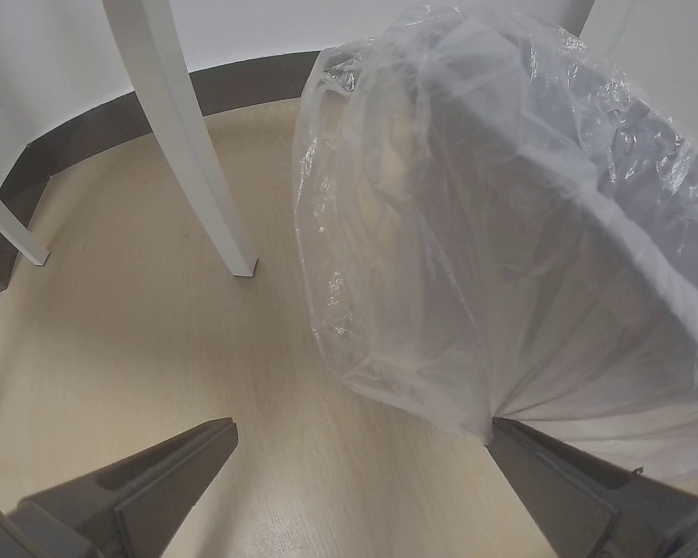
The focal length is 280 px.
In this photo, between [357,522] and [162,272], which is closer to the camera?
[357,522]

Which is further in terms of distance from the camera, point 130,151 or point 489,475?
point 130,151

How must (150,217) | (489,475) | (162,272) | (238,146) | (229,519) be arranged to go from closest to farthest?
1. (229,519)
2. (489,475)
3. (162,272)
4. (150,217)
5. (238,146)

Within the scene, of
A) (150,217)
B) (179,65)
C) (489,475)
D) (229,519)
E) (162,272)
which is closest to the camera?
(179,65)

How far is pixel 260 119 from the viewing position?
18.30 inches

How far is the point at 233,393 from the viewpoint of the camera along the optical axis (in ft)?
0.784

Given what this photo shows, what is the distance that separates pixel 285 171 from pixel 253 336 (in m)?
0.252

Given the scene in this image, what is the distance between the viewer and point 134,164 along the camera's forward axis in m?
0.403

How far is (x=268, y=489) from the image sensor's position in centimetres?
19.7

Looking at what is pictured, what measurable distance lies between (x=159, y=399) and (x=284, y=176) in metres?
0.326

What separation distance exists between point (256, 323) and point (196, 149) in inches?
6.85

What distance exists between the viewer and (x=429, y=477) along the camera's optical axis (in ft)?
0.673

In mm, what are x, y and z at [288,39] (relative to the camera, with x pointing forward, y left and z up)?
(405, 115, 441)

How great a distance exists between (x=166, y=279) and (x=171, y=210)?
4.56 inches

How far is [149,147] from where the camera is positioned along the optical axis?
427 mm

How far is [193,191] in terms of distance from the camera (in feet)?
0.627

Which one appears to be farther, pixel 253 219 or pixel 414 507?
pixel 253 219

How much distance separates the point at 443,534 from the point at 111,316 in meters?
0.422

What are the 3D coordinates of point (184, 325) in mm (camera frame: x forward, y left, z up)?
(270, 178, -49)

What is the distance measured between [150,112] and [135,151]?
1.419 ft

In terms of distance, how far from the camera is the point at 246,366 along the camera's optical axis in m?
0.252

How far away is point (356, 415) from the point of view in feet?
0.768

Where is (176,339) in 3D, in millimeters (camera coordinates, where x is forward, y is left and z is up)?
(261, 184, -63)
